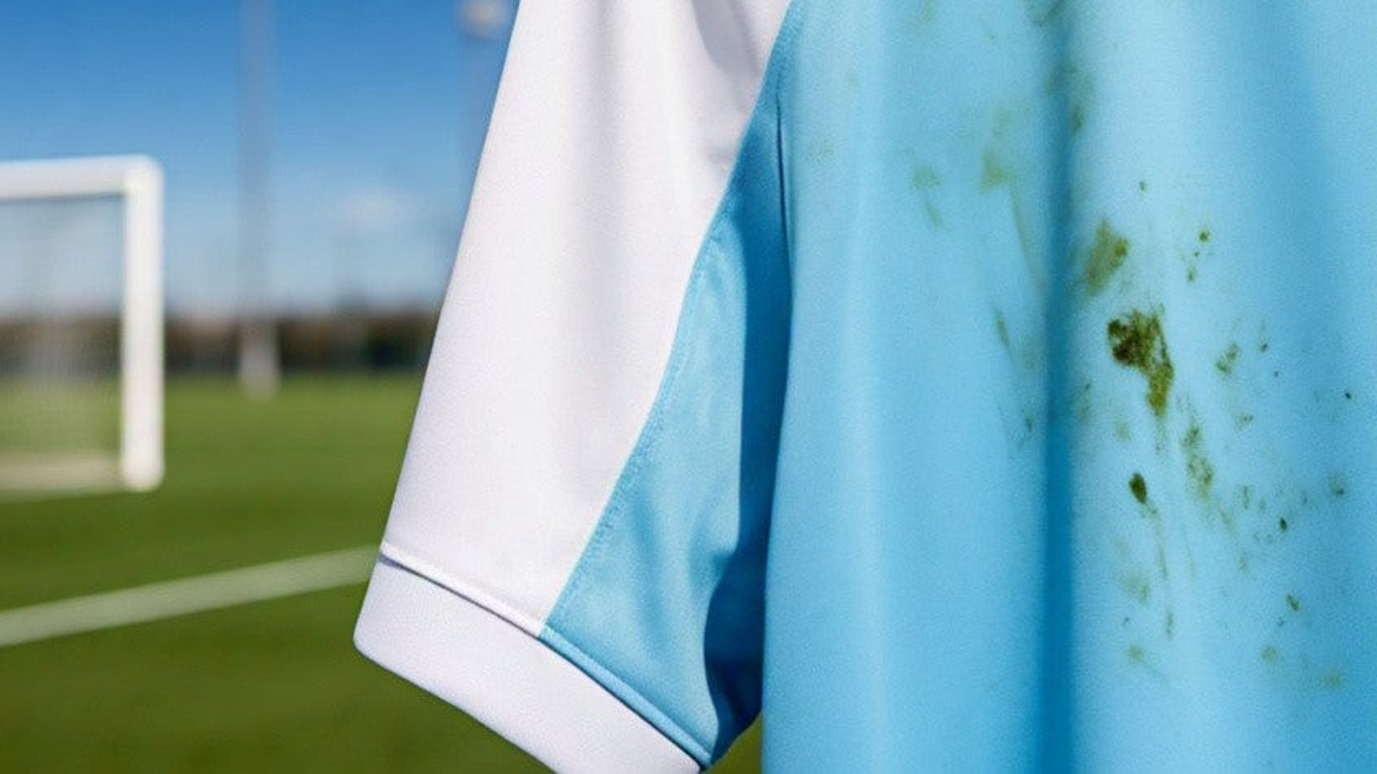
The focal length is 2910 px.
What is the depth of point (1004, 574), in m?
0.85
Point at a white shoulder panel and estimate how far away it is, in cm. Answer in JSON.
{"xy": [661, 46], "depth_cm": 86.7}
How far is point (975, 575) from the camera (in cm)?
84.7
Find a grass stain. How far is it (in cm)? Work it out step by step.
Location: (1144, 354)
Edges: (1126, 314), (1165, 411)
Size in the image = sqrt((1165 - 1126)**2 + (411 - 314)**2) = 105 px
True size ~ 3.1 cm
Depth = focal length * true size / size in the image = 2910 * 3.1 / 105 = 85.9 cm
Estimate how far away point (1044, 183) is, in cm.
87.2
